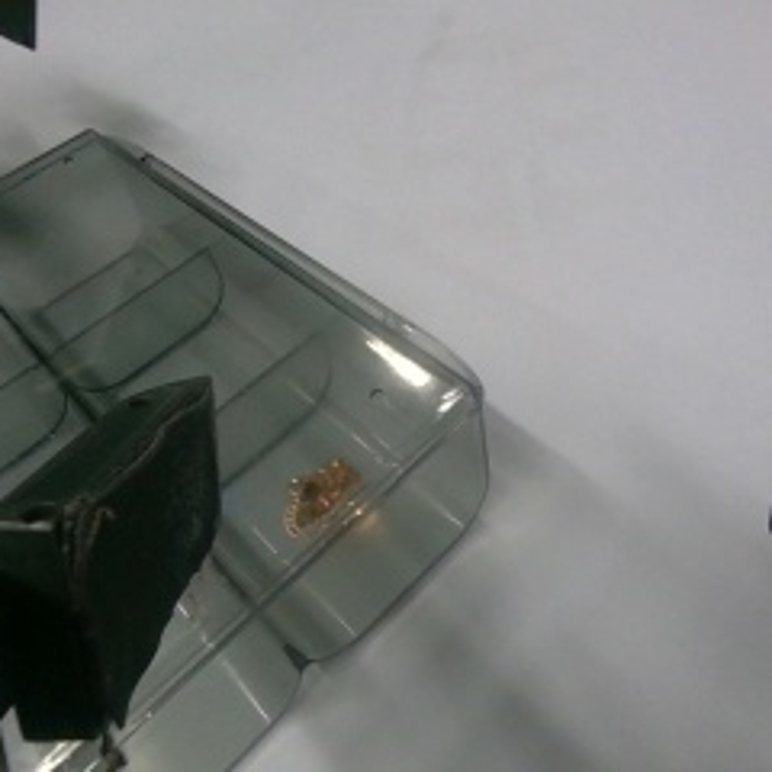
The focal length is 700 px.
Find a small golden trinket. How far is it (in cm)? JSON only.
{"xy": [320, 490], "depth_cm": 18.8}
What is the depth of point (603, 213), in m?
0.246
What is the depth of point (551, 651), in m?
0.155
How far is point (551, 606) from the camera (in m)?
0.162
